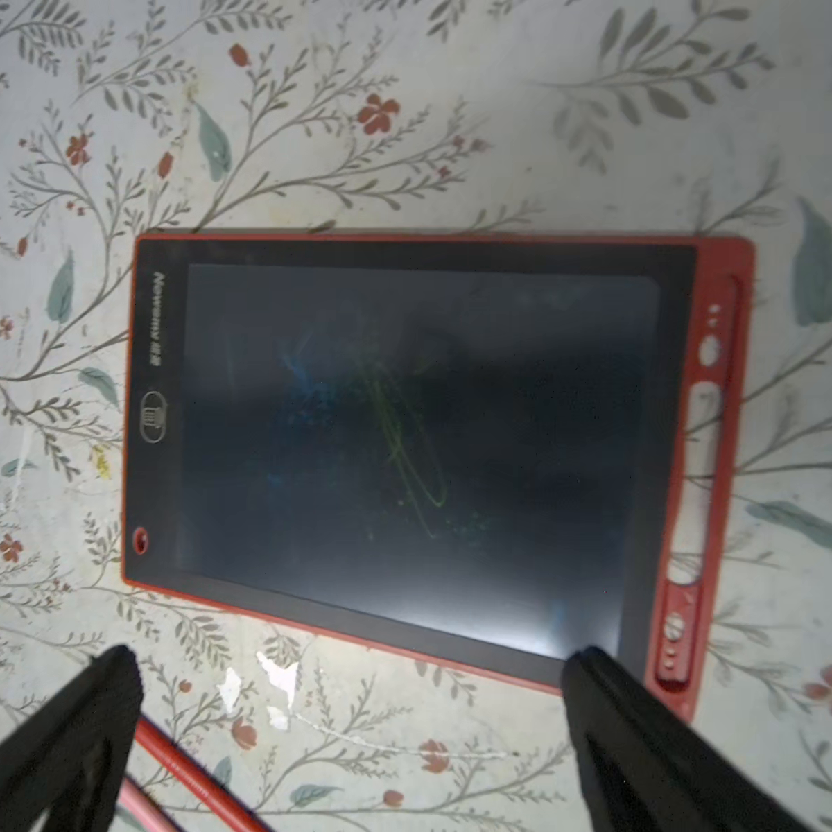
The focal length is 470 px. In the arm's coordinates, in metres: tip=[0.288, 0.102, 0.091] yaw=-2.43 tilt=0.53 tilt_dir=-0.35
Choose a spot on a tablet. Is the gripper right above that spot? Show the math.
Tablet: pixel (419, 472)
Spot straight below the gripper: (422, 554)
Error right in the picture ≈ -0.001 m
Error up in the picture ≈ 0.028 m
Picture right, in the arm's axes = (cos(yaw), sin(yaw)) = (cos(-2.43), sin(-2.43)) = (-0.757, -0.653)
Picture up, in the arm's axes = (-sin(yaw), cos(yaw)) = (0.653, -0.757)
Move = error right × picture right + error up × picture up = -0.001 × (-0.757, -0.653) + 0.028 × (0.653, -0.757) = (0.019, -0.021) m
New position = tip + move = (0.288, 0.102) + (0.019, -0.021) = (0.307, 0.081) m
Distance to move = √(0.019² + (-0.021)²) = 0.028 m
Lined up (within 0.02 m)? 0.028 ≥ 0.02, so no
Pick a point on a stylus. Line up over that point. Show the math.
Stylus: pixel (155, 743)
Spot straight below the gripper: (422, 554)
Error right in the picture ≈ -0.120 m
Error up in the picture ≈ -0.092 m
Picture right, in the arm's axes = (cos(yaw), sin(yaw)) = (cos(-2.43), sin(-2.43)) = (-0.757, -0.653)
Picture up, in the arm's axes = (-sin(yaw), cos(yaw)) = (0.653, -0.757)
Move = error right × picture right + error up × picture up = -0.120 × (-0.757, -0.653) + (-0.092) × (0.653, -0.757) = (0.031, 0.148) m
New position = tip + move = (0.288, 0.102) + (0.031, 0.148) = (0.319, 0.250) m
Distance to move = √(0.031² + 0.148²) = 0.151 m
Lined up to begin with (within 0.02 m)? 0.151 ≥ 0.02, so no
